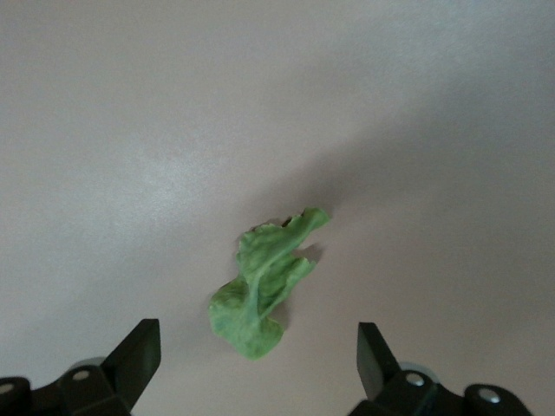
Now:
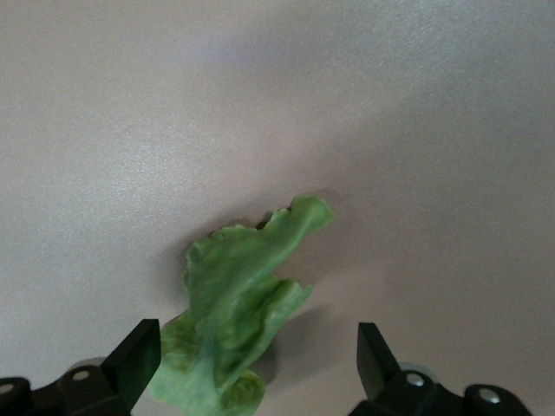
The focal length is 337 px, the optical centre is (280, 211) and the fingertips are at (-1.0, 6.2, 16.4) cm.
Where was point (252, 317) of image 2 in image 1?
[278, 279]
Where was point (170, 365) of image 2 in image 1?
[229, 306]
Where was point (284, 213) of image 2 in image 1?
[298, 217]
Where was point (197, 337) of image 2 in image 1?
[248, 287]
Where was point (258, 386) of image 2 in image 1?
[280, 327]
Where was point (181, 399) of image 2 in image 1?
[236, 326]
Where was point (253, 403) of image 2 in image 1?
[277, 336]
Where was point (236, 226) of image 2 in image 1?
[269, 224]
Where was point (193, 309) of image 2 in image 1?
[245, 272]
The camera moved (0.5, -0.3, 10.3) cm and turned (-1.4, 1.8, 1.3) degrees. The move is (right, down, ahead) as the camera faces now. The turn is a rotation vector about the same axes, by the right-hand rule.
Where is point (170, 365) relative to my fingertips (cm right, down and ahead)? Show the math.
In image 1: (229, 306)
Lens distortion: small
With the camera's turn undone = (229, 306) rotated by (1.4, -1.8, -1.3) degrees = (221, 299)
Shift in y = 299 − 365 = -66 px
Pixels from centre = 299 − 211 = 88 px
Depth = (focal length × move down − pixels from centre × move ahead) ÷ shift = (337 × (-0.3) − 88 × 10.3) ÷ (-66) = (-101.1 − 906.4) ÷ (-66) = -1007.5 ÷ (-66) = 15.3 cm
Right of the camera = (x − centre x) × depth ÷ focal length = (170 − 280) × 15.3 ÷ 337 = -5.0 cm
Down from the camera = (y − centre y) × depth ÷ focal length = (365 − 211) × 15.3 ÷ 337 = 7.0 cm
Offset = (right, down, depth) − fingertips = (-5.0, 7.0, 15.3) − (-1.0, 6.2, 16.4) = (-4.0, 0.8, -1.1) cm
Between the fingers? maybe
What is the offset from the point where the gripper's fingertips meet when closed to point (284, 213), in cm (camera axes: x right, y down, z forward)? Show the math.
In image 1: (298, 217)
Lens distortion: small
With the camera's turn undone = (298, 217) rotated by (1.4, -1.8, -1.3) degrees = (287, 208)
Shift in y = 208 − 213 = -5 px, too small to triangulate
Estimated depth ≈ 15.6 cm
Right of the camera = (x − centre x) × depth ÷ focal length = (284 − 280) × 15.6 ÷ 337 = 0.2 cm
Down from the camera = (y − centre y) × depth ÷ focal length = (213 − 211) × 15.6 ÷ 337 = 0.1 cm
Offset = (right, down, depth) − fingertips = (0.2, 0.1, 15.6) − (-1.0, 6.2, 16.4) = (1.2, -6.1, -0.8) cm
Between the fingers? no
